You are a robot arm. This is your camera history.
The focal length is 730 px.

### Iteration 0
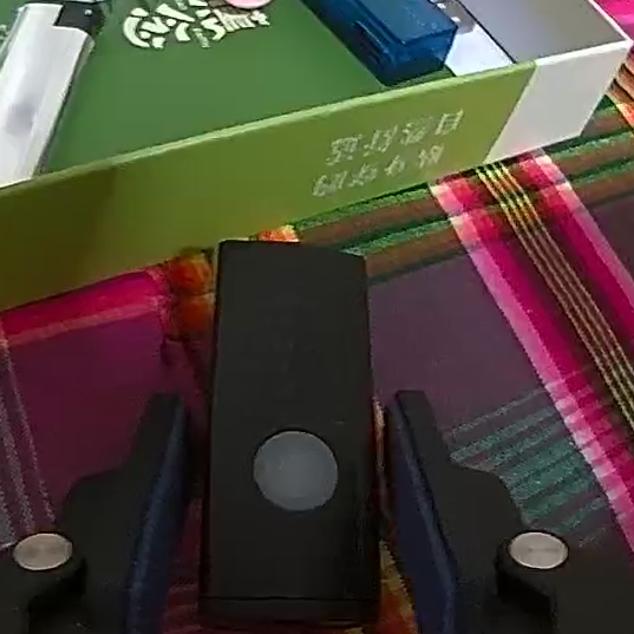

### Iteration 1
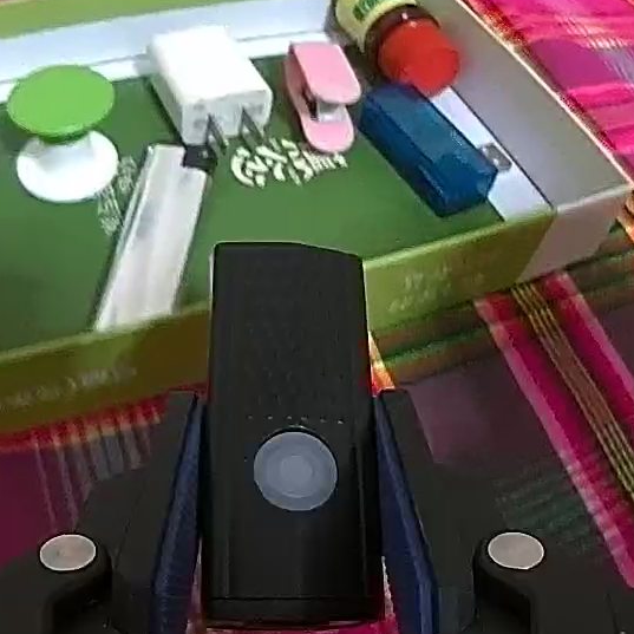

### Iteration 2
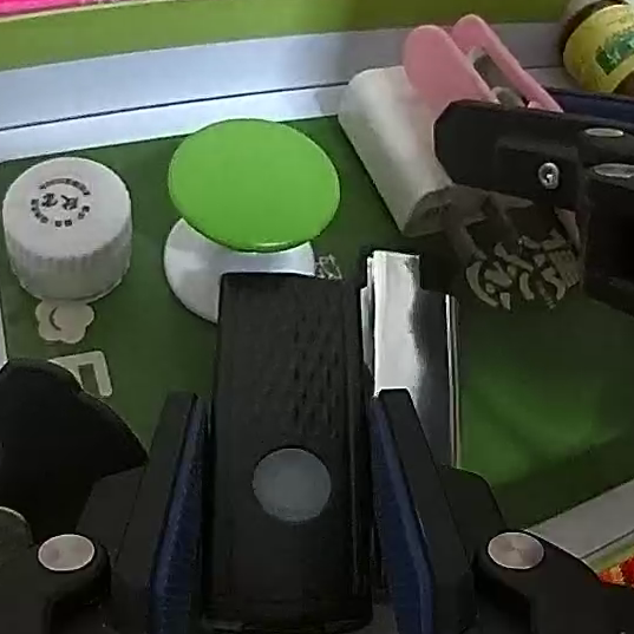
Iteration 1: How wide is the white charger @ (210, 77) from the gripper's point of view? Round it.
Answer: 4 centimetres
